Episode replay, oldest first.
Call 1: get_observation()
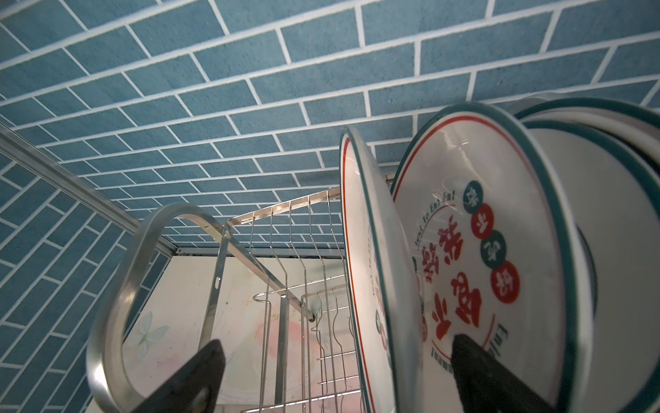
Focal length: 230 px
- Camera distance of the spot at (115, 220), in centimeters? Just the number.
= 62.7
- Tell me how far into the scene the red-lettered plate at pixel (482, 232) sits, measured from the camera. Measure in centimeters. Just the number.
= 13.0
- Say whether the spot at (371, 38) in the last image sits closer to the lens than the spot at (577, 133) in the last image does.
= No.
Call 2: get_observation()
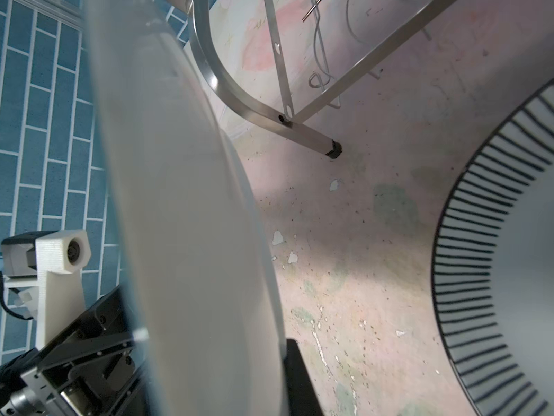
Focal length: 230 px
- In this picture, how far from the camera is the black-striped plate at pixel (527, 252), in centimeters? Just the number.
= 13.6
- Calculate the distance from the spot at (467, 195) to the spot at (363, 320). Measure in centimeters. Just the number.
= 13.4
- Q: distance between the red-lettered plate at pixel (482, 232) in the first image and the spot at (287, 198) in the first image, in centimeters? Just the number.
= 41.1
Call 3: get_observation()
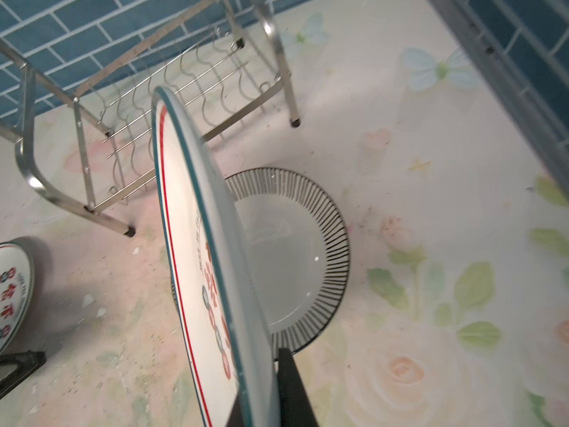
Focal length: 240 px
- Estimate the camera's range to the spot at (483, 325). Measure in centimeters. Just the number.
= 25.4
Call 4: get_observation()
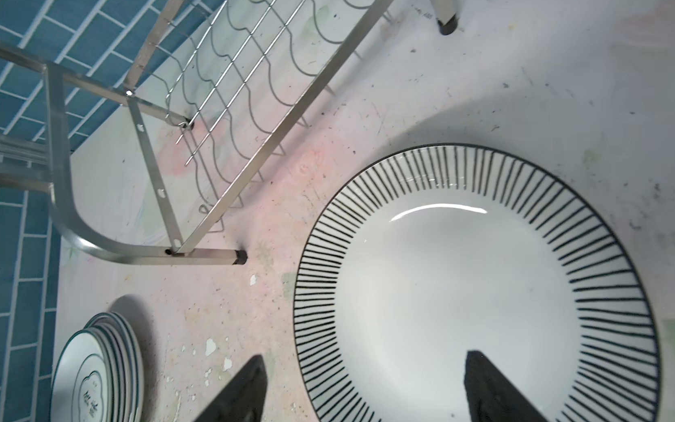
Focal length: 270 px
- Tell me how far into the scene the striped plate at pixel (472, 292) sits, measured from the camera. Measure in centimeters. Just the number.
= 18.0
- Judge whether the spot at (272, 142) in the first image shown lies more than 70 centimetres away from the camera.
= No.
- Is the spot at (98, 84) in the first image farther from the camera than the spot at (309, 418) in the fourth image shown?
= Yes.
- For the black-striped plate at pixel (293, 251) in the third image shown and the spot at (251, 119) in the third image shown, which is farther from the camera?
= spot at (251, 119) in the third image shown
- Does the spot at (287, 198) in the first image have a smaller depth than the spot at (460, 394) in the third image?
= No.
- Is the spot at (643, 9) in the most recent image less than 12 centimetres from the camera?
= No.
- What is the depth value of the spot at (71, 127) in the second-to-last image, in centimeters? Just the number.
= 50.6
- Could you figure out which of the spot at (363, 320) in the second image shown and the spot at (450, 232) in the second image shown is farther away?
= spot at (363, 320) in the second image shown
